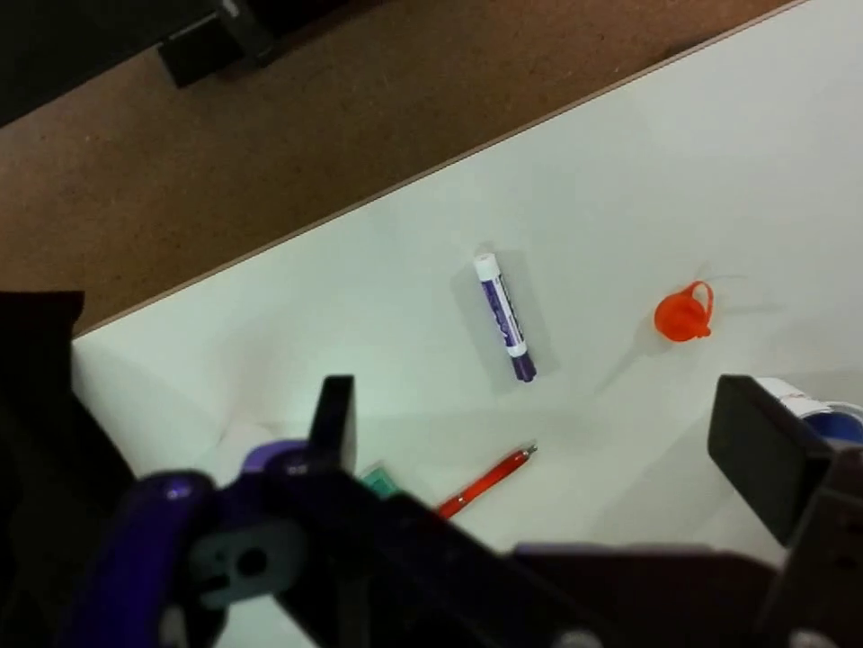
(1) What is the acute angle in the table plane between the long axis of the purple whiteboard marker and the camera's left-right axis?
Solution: 69°
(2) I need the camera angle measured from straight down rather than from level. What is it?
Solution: 19°
